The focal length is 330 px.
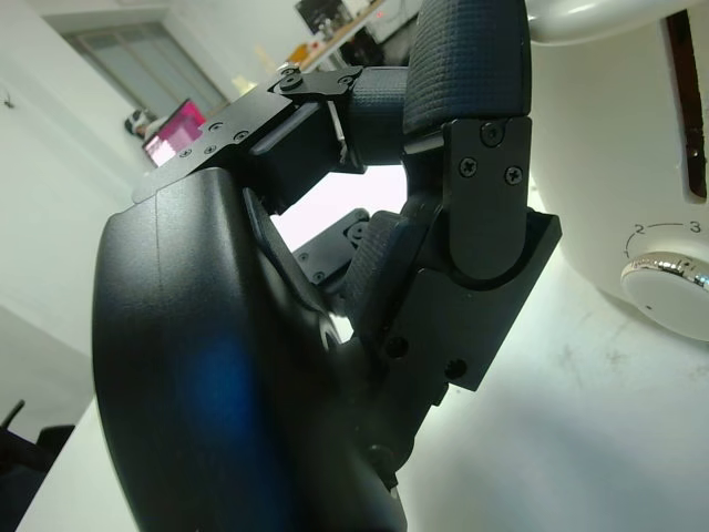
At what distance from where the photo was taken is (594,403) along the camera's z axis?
12.1 centimetres

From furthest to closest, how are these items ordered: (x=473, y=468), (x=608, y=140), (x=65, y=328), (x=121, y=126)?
(x=121, y=126), (x=65, y=328), (x=473, y=468), (x=608, y=140)

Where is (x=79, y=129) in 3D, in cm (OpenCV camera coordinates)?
(-166.0, -79.7, 202.3)

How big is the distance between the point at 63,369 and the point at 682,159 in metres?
2.042

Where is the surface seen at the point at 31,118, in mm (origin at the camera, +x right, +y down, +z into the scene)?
(-1764, -781, 1799)

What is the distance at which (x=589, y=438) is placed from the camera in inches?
4.54

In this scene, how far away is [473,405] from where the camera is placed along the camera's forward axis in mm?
151

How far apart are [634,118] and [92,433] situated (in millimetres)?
631

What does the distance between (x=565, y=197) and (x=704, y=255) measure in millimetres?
40

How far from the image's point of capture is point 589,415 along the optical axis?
12.0cm

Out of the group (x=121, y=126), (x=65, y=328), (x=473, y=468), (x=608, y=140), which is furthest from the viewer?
(x=121, y=126)

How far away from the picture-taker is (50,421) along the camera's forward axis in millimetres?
1384

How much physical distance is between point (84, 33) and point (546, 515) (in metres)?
3.655

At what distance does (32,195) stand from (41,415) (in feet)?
3.524

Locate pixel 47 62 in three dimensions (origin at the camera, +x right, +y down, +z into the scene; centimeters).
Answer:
(-188.2, -122.5, 200.8)

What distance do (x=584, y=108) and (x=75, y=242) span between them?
2241 mm

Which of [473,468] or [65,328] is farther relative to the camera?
[65,328]

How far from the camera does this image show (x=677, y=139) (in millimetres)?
67

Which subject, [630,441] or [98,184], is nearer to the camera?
[630,441]

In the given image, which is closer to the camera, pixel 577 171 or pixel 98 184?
pixel 577 171

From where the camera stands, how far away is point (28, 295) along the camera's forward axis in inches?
57.84

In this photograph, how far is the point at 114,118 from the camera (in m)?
2.274

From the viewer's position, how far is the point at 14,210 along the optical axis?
1568mm
